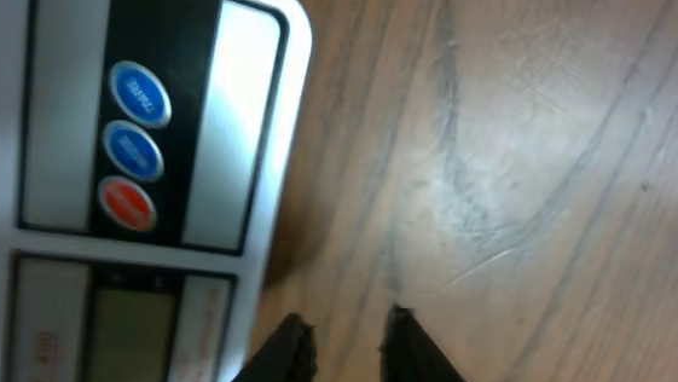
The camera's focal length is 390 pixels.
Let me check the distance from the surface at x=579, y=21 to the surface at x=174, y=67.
About 12 centimeters

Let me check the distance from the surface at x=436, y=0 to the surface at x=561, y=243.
About 10 centimeters

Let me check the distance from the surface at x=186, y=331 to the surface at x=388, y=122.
About 9 centimeters

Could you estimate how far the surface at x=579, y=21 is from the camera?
About 12 centimeters

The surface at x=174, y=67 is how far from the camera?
About 10 centimeters

